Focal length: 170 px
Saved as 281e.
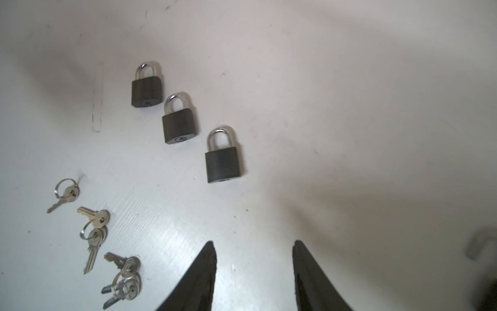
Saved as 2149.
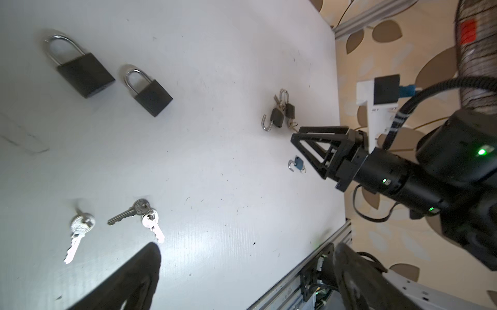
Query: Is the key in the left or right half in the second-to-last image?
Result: Left.
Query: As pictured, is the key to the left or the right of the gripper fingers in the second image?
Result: Left.
